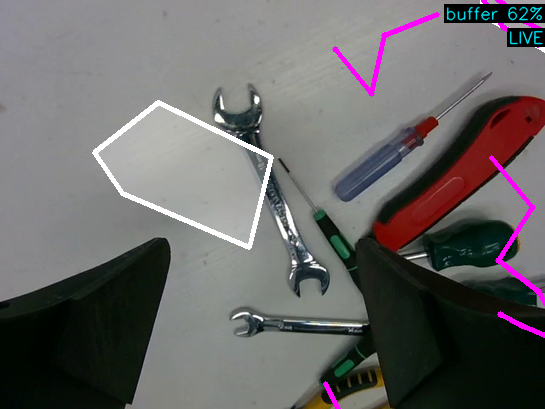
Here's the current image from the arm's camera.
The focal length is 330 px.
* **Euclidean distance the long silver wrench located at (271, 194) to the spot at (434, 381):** 6.9 in
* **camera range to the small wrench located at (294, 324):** 10.7 in
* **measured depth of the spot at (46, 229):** 9.8 in
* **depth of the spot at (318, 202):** 9.7 in
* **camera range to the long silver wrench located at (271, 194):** 9.5 in
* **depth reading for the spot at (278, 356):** 11.1 in
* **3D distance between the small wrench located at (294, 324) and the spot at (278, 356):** 1.4 in
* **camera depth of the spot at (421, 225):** 9.2 in
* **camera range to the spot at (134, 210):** 9.6 in
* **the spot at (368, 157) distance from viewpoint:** 9.3 in
